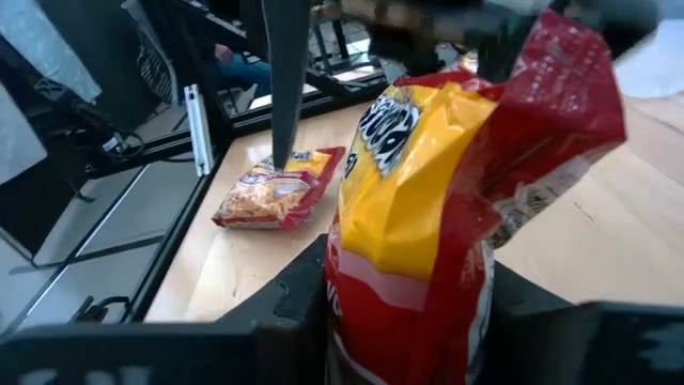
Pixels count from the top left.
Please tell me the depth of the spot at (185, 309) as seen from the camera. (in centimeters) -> ~31.5 centimeters
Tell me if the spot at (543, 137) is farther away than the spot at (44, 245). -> Nope
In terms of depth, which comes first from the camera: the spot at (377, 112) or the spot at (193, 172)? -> The spot at (377, 112)
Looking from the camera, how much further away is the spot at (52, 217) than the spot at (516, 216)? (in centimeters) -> ~220.8 centimeters
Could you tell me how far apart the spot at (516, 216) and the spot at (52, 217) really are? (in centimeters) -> ~295.0 centimeters
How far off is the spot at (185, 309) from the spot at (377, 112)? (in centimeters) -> ~29.7 centimeters
